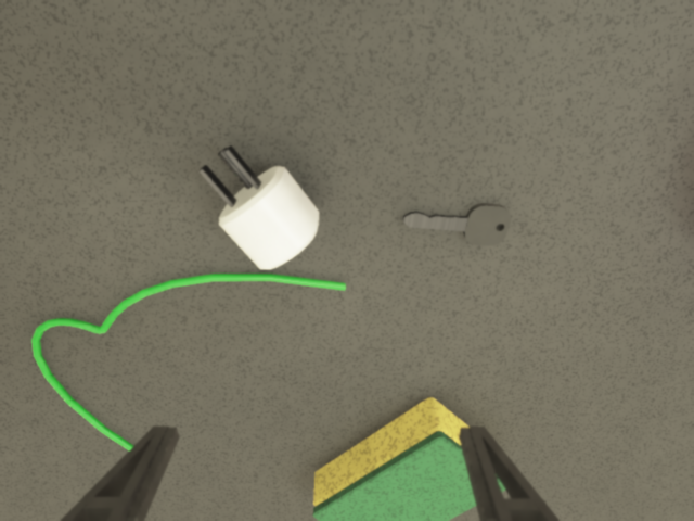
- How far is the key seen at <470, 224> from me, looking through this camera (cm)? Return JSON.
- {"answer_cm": 19.4}
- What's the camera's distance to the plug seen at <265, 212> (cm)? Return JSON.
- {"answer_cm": 15.3}
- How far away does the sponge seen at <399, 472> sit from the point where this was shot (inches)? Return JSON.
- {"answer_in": 9.4}
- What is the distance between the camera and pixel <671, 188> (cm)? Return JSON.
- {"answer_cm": 19.2}
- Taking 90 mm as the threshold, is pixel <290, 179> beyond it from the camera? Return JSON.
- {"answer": true}
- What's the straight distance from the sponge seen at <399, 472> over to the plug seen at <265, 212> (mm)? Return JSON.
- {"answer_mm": 172}
